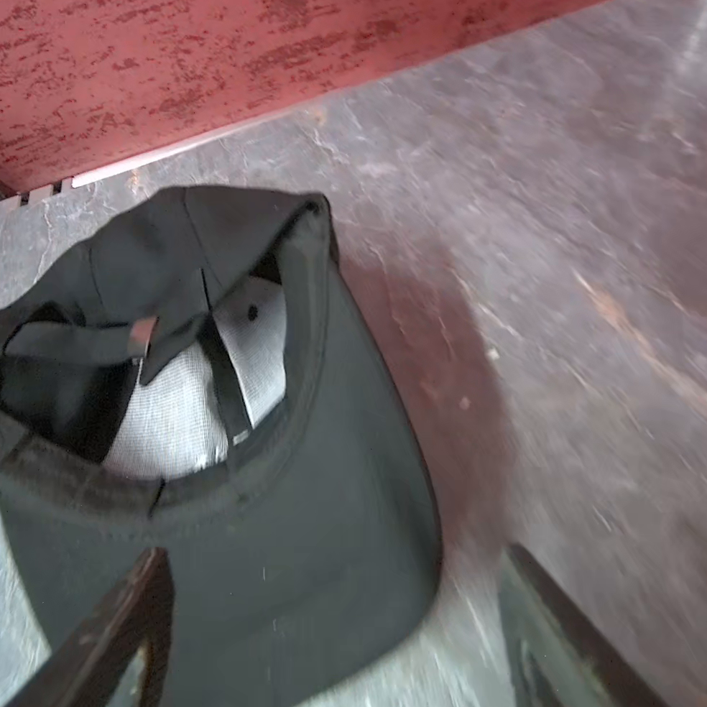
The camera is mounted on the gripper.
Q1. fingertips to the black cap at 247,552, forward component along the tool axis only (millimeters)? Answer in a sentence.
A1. Looking down the gripper's axis, the fingertips are behind the black cap at 247,552 by 76 mm.

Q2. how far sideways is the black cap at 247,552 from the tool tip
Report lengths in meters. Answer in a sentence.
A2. Centering the tool tip on the black cap at 247,552 calls for a sideways translation of 0.037 m to the left.

